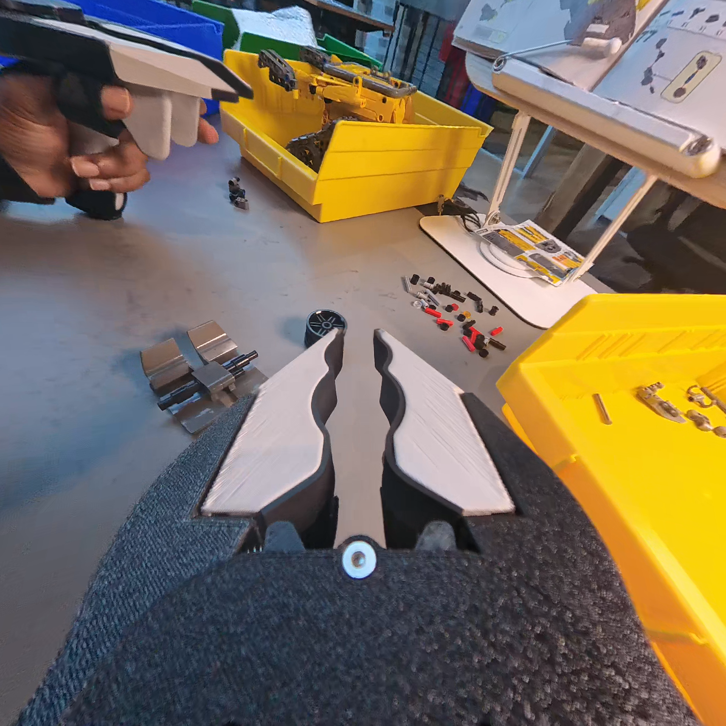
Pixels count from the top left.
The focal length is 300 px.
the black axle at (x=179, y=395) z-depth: 172 mm
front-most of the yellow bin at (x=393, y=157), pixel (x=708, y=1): Pixel (x=708, y=1)
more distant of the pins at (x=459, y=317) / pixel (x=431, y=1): Pixel (x=431, y=1)
